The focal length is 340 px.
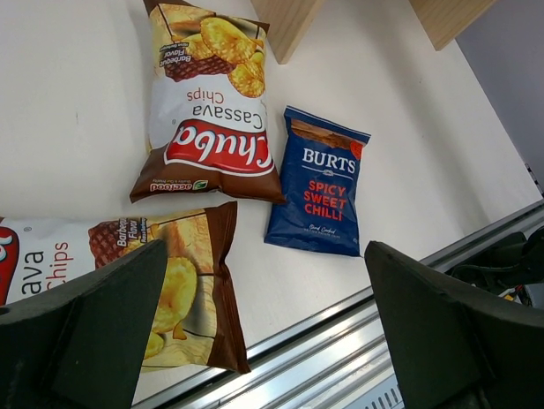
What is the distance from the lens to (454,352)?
0.08 metres

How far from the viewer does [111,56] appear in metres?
0.44

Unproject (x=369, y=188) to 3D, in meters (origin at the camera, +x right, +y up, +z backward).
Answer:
(0.150, 0.024, -0.525)

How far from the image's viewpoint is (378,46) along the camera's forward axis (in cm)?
64.1

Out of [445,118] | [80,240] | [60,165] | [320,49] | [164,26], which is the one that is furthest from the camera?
[445,118]

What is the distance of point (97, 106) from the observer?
0.41m

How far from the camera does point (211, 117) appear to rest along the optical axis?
374mm

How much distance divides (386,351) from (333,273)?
0.400 ft

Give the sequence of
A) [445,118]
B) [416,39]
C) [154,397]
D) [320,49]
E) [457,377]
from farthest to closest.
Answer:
[416,39], [445,118], [320,49], [154,397], [457,377]

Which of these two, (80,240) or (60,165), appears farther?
(60,165)

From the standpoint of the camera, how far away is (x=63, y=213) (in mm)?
361

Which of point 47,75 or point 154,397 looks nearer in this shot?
point 154,397

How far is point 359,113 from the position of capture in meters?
0.57

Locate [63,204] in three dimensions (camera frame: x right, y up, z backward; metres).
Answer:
(-0.222, 0.000, -0.364)

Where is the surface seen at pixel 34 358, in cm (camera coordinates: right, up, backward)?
(-4.6, -3.0, -6.6)

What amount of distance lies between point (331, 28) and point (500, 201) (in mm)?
444

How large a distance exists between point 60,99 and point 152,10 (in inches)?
6.02

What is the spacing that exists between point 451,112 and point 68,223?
0.67 metres

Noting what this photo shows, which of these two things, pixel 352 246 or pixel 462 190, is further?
pixel 462 190

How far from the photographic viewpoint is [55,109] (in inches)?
15.38

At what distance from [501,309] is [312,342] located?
1.210ft

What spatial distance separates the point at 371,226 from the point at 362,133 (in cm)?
13.9

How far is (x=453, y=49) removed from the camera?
73.3cm
